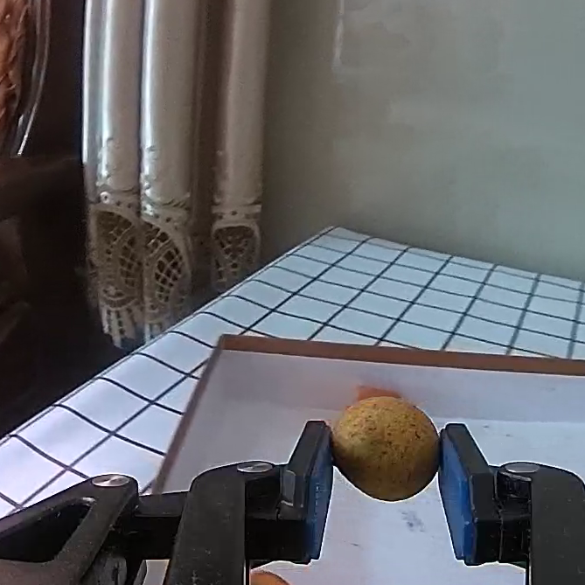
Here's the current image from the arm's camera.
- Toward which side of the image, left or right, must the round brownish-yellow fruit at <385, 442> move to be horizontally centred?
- Left
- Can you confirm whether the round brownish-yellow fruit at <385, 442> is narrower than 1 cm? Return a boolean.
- False
